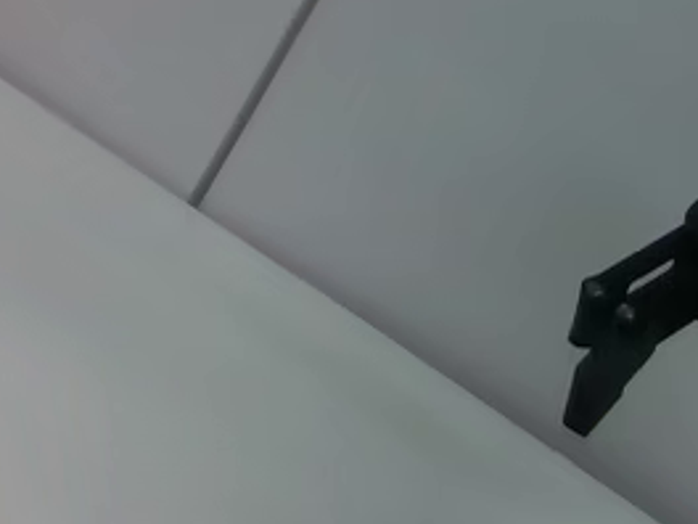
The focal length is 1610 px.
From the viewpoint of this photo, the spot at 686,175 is seventy-eight centimetres away.
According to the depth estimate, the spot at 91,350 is sixty-three centimetres from the camera.
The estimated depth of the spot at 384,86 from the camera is eighty-one centimetres.
